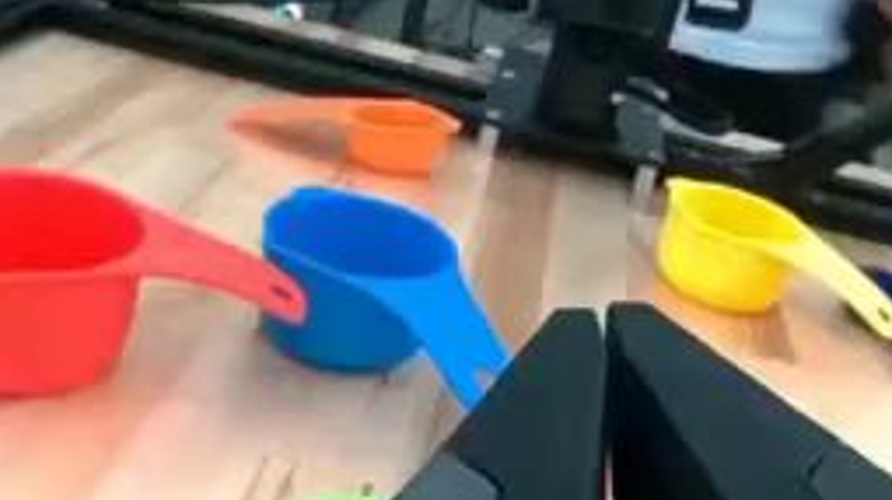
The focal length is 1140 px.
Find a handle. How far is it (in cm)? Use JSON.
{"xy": [809, 253], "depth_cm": 59.0}
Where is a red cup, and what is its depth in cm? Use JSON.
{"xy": [33, 246], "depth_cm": 42.9}
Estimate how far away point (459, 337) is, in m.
0.426
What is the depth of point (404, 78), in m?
0.810
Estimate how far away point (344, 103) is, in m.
0.701
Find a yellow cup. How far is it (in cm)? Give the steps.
Pixel: (739, 239)
Edges: (662, 236), (868, 277)
Span in the image = √((868 − 662)² + (277 − 236)²) = 210 px
Physical span ≈ 10.7 cm
Depth = focal length × physical span / span in the image = 1140 × 10.7 / 210 = 58.1 cm
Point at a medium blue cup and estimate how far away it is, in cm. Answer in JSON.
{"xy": [390, 250], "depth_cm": 49.2}
